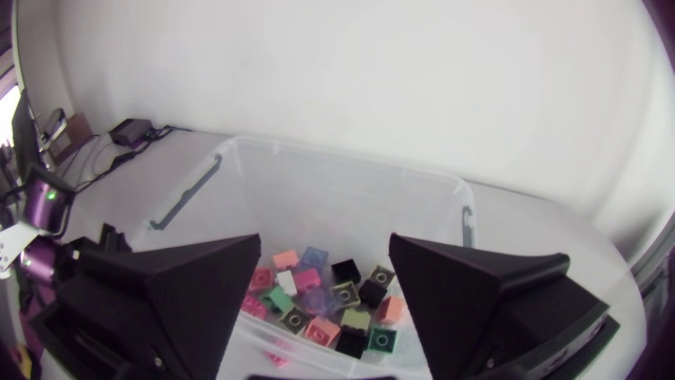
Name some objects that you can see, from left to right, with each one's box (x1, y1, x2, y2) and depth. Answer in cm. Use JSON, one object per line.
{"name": "clear plastic bin", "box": [131, 137, 476, 379], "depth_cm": 29.1}
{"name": "pink toy brick", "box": [240, 294, 268, 320], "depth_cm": 26.6}
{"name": "pink toy brick", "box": [249, 267, 274, 291], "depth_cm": 30.0}
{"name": "pink toy brick", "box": [272, 250, 298, 271], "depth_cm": 31.2}
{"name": "white toy brick", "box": [276, 270, 297, 297], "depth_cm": 28.9}
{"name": "dark green toy brick", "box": [279, 307, 311, 335], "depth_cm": 25.5}
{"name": "pink toy brick", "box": [293, 268, 321, 292], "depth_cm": 29.0}
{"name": "purple translucent toy brick", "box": [301, 247, 328, 270], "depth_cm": 32.4}
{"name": "purple translucent toy brick", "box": [301, 287, 332, 317], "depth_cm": 26.1}
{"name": "pink toy brick", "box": [305, 318, 341, 346], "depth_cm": 23.8}
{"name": "dark green toy brick", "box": [330, 282, 361, 309], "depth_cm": 28.1}
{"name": "black toy brick", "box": [331, 260, 361, 284], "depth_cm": 30.1}
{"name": "light green toy brick", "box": [341, 309, 371, 330], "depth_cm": 24.1}
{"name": "black toy brick", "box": [359, 280, 387, 309], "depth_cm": 26.6}
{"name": "dark green toy brick", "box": [368, 327, 397, 354], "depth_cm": 22.9}
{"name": "dark green toy brick", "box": [369, 266, 396, 289], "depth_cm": 29.6}
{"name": "pink toy brick", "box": [378, 296, 405, 324], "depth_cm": 24.6}

